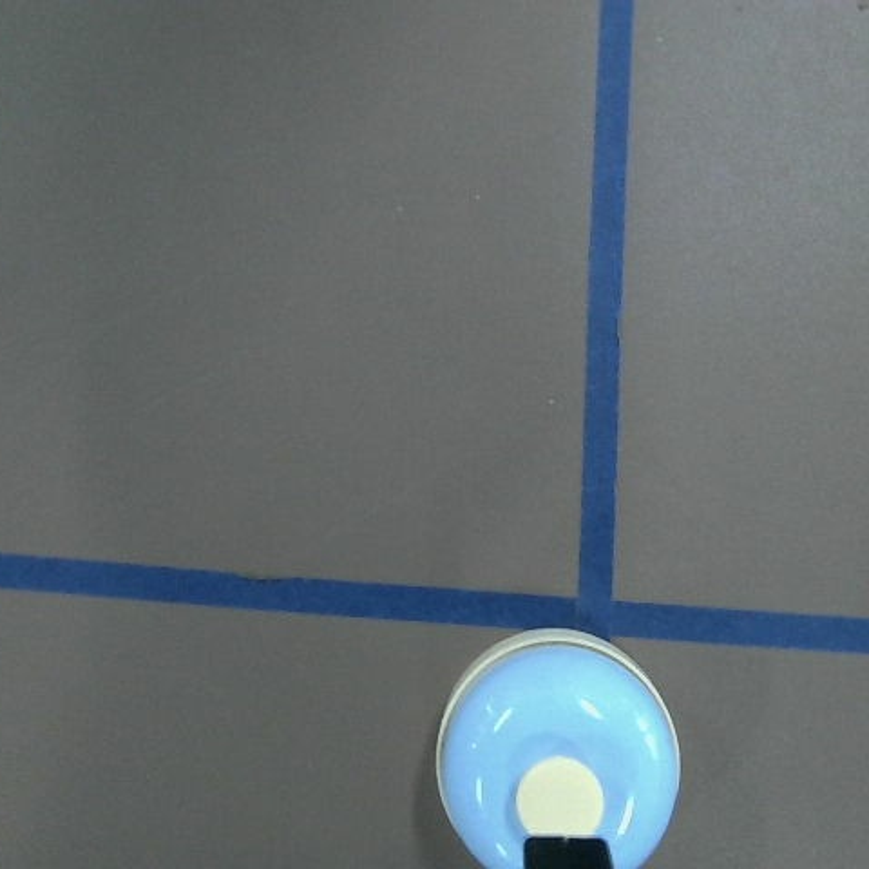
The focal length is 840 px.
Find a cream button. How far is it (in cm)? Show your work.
Pixel: (556, 793)
Edges: (516, 796), (603, 796)
Apparent span = 603 - 516 = 87 px
True span ≈ 1.9 cm
Distance = focal length · true span / apparent span = 840 · 1.9 / 87 = 18.3 cm
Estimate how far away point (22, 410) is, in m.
0.243
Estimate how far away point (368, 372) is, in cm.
24.1
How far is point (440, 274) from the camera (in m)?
0.243
